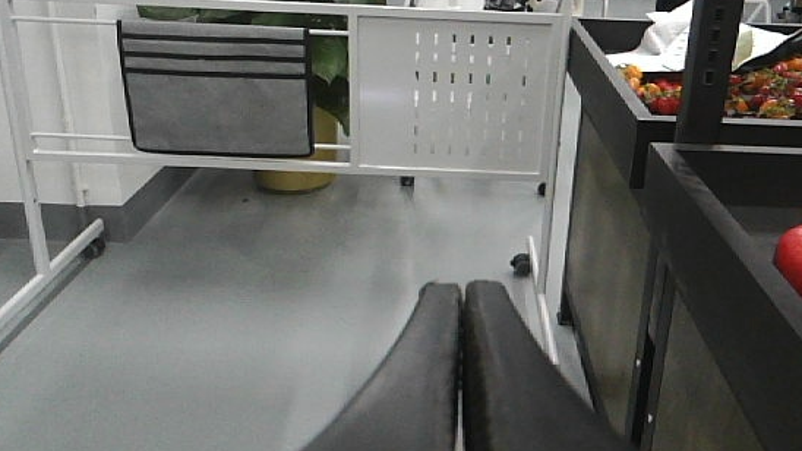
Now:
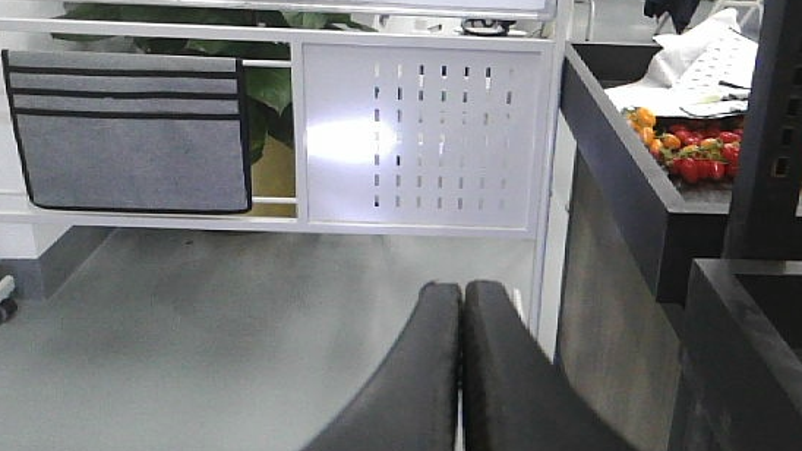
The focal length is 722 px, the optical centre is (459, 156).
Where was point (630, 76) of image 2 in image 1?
[626, 46]
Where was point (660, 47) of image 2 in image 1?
[652, 22]
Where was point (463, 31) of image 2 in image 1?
[488, 7]
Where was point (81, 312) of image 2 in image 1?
[159, 252]
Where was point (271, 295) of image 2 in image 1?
[319, 242]
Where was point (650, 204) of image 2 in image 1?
[626, 118]
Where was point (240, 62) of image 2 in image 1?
[308, 31]
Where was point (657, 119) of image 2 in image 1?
[644, 73]
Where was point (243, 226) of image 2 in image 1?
[305, 168]
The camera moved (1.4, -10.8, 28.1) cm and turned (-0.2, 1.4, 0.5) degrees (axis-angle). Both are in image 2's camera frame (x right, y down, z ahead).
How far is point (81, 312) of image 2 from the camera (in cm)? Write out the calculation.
In image 1: (159, 252)
Lens distortion: small
Without the rotation = (159, 252) rotated by (0.2, -1.4, -0.5) degrees = (139, 253)
Disparity in y = 253 − 312 = -59 px
Pixels from centre = 253 − 156 = 97 px
Depth = (focal length × move down − pixels from centre × move ahead) ÷ disparity = (722 × (-10.8) − 97 × 28.1) ÷ (-59) = (-7797.6 − 2725.7) ÷ (-59) = -10523.3 ÷ (-59) = 178.4 cm
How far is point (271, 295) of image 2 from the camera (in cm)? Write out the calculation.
In image 1: (319, 242)
Lens distortion: small
Without the rotation = (319, 242) rotated by (0.2, -1.4, -0.5) degrees = (301, 241)
Disparity in y = 241 − 295 = -54 px
Pixels from centre = 241 − 156 = 85 px
Depth = (focal length × move down − pixels from centre × move ahead) ÷ disparity = (722 × (-10.8) − 85 × 28.1) ÷ (-54) = (-7797.6 − 2388.5) ÷ (-54) = -10186.1 ÷ (-54) = 188.6 cm
